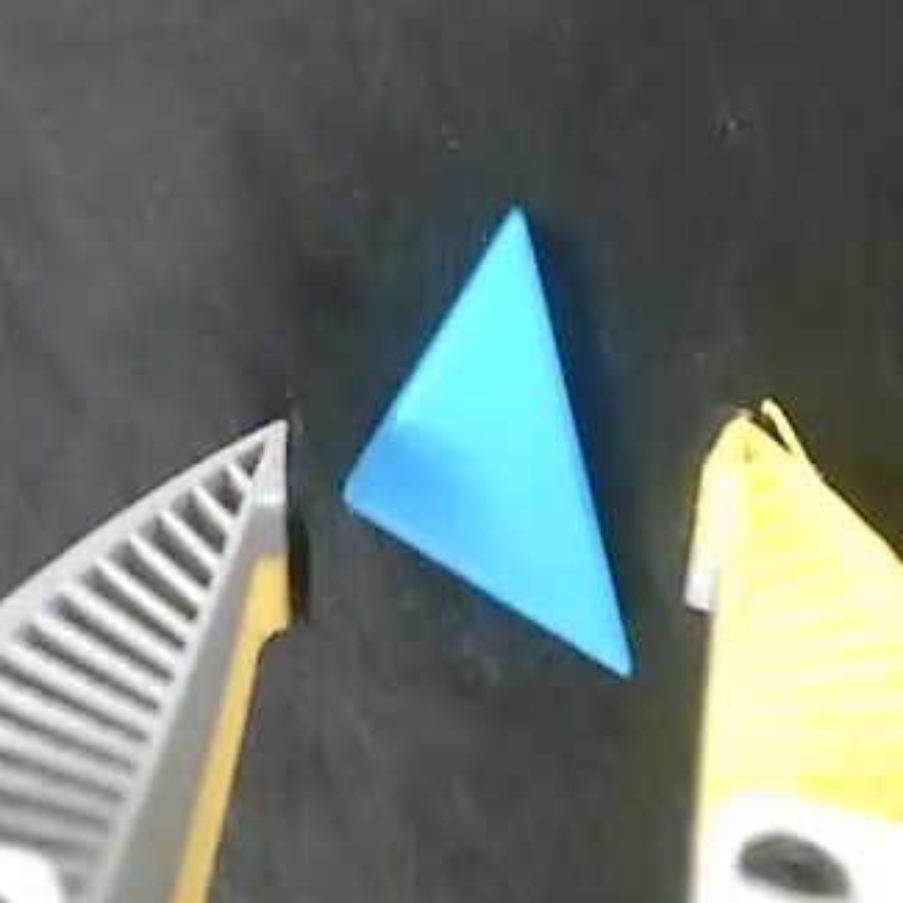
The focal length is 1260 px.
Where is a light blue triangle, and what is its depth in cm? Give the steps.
Location: (493, 457)
Edges: (342, 495), (580, 439)
Size in the image = √((580 - 342)² + (495 - 439)²) = 244 px
Physical size ≈ 2.5 cm
Distance from the camera = focal length × physical size / size in the image = 1260 × 2.5 / 244 = 12.9 cm
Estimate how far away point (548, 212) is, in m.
0.131
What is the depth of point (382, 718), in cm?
13.4
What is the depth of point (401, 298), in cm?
13.2
